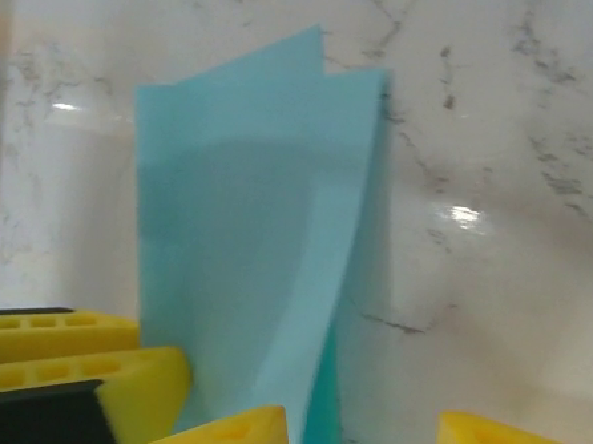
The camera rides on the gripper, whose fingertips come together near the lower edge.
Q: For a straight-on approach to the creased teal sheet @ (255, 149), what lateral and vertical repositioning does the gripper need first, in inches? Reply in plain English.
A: Relative to where the gripper currently aims, the creased teal sheet @ (255, 149) lies 1.2 in to the left and 1.2 in up.
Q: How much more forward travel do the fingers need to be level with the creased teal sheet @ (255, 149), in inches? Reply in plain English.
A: Counting only the direction the gripper points, the creased teal sheet @ (255, 149) is ahead of the jaw tips by 2.9 in.
